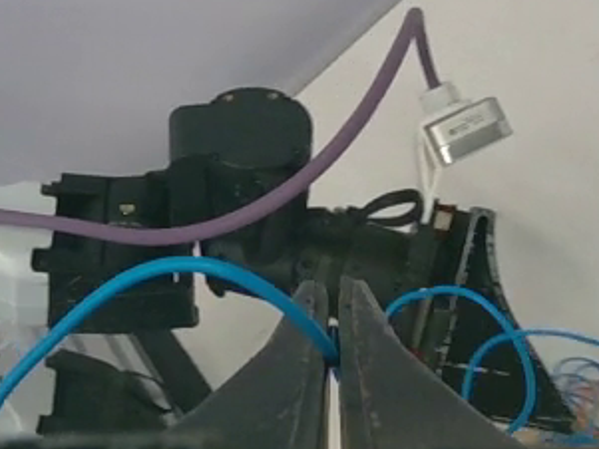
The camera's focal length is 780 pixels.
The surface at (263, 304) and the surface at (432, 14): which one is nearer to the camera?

The surface at (263, 304).

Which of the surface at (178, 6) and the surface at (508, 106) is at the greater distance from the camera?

The surface at (178, 6).

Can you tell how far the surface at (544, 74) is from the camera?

Roughly 0.689 m.

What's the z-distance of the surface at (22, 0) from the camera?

Roughly 0.710 m.

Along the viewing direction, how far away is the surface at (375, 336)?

Roughly 0.111 m.

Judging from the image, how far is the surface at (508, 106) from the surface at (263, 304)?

Roughly 0.283 m.

